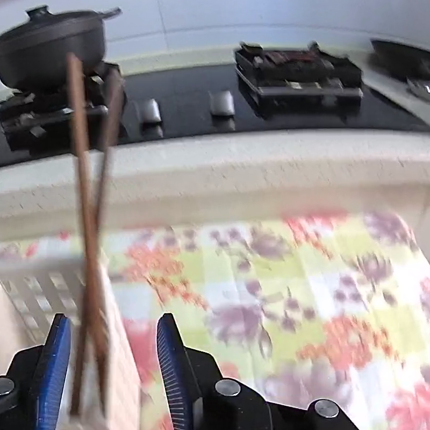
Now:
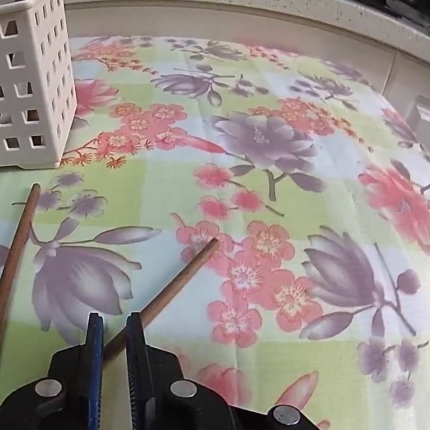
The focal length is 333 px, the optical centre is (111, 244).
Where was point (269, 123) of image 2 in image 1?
[314, 370]
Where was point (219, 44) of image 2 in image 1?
[262, 231]
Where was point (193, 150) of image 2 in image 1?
out of view
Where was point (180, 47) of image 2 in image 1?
[226, 246]
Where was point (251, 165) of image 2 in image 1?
out of view
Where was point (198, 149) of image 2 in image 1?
hidden
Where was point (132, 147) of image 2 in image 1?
out of view
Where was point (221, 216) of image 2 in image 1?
out of view
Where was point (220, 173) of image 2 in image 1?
out of view
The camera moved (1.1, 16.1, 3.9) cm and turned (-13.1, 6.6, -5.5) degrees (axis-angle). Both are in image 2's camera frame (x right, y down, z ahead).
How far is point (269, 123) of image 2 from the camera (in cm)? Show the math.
In image 1: (314, 370)
Lens distortion: too large to triangulate
Depth ≈ 22.8 cm
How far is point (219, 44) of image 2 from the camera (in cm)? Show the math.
In image 1: (262, 231)
Lens distortion: too large to triangulate
Depth ≈ 34.3 cm
